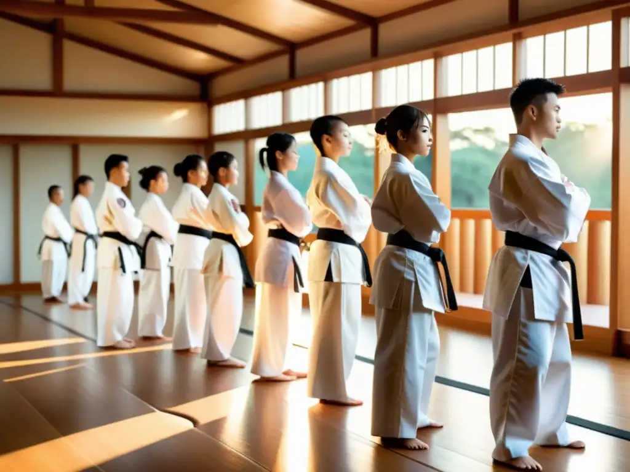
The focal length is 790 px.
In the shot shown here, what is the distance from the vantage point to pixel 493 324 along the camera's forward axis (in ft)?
10.2

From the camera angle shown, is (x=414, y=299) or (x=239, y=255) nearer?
(x=414, y=299)

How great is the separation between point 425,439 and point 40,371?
8.88 ft

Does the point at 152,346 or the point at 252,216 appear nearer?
the point at 152,346

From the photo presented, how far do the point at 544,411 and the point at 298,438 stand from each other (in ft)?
3.38

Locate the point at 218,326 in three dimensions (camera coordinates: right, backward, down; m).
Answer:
(-0.62, -5.15, 0.58)

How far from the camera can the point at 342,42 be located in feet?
26.0

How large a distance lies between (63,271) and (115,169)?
3652 millimetres

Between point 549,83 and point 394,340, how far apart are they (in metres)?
1.18

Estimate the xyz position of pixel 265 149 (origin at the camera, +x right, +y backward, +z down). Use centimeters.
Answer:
(-29, -471, -52)

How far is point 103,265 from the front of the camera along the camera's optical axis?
602cm

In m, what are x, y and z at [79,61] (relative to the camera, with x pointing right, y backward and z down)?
(-2.99, -10.05, -2.22)

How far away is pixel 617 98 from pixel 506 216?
2.70 metres

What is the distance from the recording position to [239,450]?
3.23 metres

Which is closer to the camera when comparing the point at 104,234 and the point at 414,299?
the point at 414,299

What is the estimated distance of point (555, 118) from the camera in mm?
3059

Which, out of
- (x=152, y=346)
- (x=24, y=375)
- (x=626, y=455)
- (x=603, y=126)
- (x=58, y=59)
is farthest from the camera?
(x=58, y=59)

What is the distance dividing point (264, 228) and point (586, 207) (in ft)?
23.2

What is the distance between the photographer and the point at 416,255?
327cm

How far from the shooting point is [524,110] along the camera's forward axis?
3.06m

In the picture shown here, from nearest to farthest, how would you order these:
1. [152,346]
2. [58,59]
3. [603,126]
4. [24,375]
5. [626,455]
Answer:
[626,455], [24,375], [152,346], [603,126], [58,59]

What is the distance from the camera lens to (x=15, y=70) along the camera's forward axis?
32.3 ft

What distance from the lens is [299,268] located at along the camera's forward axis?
4586 mm
